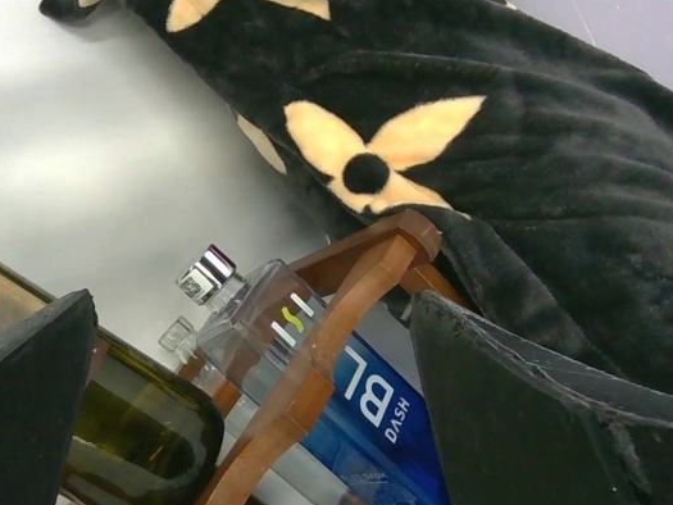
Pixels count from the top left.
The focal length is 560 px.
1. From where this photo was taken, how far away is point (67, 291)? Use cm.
approximately 44.8cm
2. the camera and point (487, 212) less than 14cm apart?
no
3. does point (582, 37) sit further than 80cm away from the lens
no
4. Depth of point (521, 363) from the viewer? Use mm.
approximately 99mm
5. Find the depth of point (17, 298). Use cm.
approximately 23.3cm
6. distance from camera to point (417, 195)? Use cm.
approximately 36.8cm
